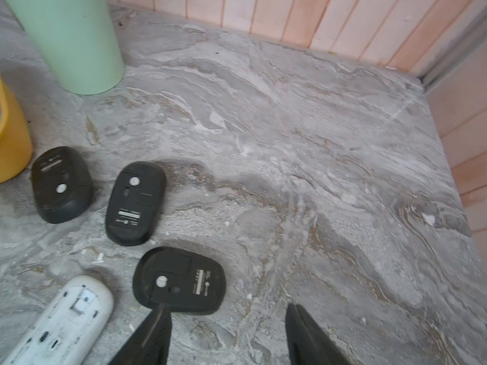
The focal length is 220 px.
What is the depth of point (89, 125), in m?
0.32
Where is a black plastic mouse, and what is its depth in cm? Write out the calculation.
Pixel: (62, 182)
Edges: (54, 148), (70, 220)
Size in the image = √((70 - 54)² + (220 - 148)²) = 74 px
Real size ≈ 9.1 cm
Distance = focal length × real size / size in the image = 220 × 9.1 / 74 = 27.1 cm
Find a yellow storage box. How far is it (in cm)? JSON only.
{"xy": [1, 151], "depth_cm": 24.1}
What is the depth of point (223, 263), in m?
0.27
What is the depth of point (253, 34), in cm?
49.5
